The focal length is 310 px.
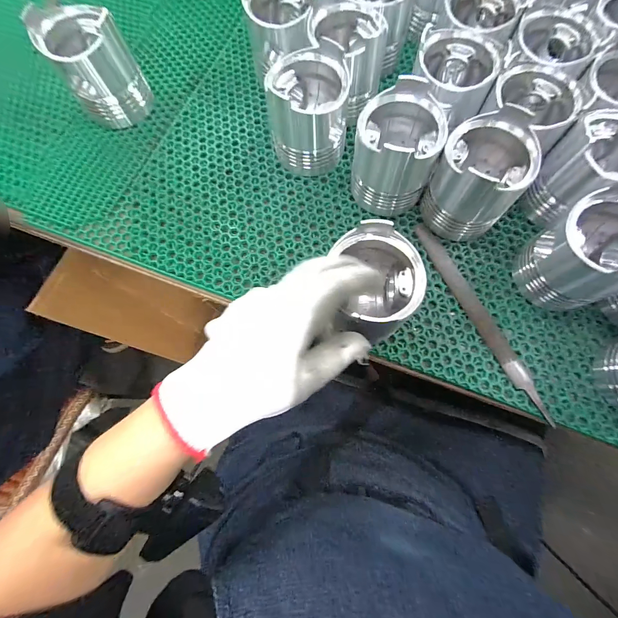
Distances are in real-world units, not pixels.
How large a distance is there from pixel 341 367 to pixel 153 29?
1.834 ft

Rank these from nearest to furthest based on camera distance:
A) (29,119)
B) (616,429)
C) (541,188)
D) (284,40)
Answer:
(616,429), (541,188), (284,40), (29,119)

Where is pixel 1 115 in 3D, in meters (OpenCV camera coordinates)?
(-0.398, -0.250, 0.419)

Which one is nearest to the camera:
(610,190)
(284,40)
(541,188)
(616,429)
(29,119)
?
(610,190)

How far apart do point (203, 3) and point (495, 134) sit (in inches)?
18.46

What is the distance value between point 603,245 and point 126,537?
0.461m

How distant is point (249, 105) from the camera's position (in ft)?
1.353

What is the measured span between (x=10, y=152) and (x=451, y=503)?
667 mm

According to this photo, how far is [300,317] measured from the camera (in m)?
0.191

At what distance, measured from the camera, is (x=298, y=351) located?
189mm

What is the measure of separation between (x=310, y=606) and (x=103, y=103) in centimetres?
53.4

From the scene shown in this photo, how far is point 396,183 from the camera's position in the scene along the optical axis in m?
0.323

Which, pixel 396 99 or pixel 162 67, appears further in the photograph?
pixel 162 67

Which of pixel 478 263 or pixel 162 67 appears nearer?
pixel 478 263

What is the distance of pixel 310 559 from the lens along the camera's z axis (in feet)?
0.585

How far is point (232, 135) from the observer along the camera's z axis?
1.310 ft

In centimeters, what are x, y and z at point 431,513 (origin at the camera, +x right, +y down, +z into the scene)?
(12.2, 20.3, 29.4)

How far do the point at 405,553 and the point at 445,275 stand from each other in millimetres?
256

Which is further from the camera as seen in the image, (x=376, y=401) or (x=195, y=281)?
(x=376, y=401)

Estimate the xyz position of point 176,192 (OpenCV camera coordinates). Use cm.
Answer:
(-15.9, -14.0, 37.9)

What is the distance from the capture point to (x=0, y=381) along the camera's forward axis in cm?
46.6

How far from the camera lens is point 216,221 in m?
0.365

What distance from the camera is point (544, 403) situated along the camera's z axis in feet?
0.946
